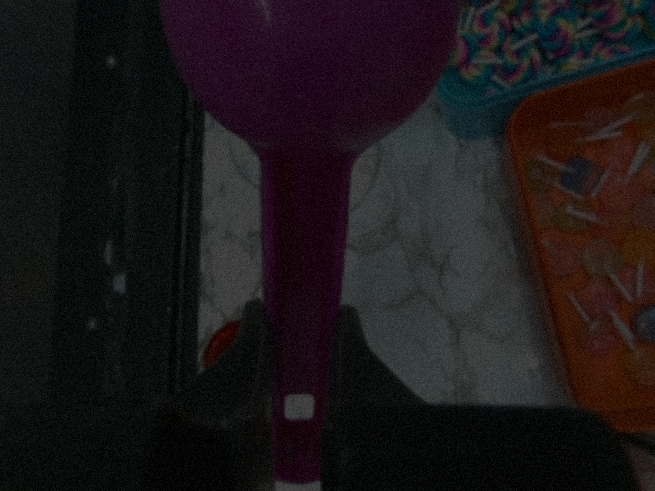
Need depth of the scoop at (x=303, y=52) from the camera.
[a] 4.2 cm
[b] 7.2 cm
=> b
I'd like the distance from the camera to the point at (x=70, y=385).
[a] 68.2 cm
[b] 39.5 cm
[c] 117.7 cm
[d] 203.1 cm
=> b
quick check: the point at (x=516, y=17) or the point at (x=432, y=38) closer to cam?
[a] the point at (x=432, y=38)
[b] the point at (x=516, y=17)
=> a
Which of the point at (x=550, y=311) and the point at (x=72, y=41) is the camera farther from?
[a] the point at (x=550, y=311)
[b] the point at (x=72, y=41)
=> b
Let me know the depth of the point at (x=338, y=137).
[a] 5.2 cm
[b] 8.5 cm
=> b
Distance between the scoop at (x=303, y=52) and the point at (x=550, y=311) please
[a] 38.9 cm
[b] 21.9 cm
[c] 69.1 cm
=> b
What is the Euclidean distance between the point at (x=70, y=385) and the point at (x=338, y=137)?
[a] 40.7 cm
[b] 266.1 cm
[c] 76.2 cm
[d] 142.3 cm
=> a
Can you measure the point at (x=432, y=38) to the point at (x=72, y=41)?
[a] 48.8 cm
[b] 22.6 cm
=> a
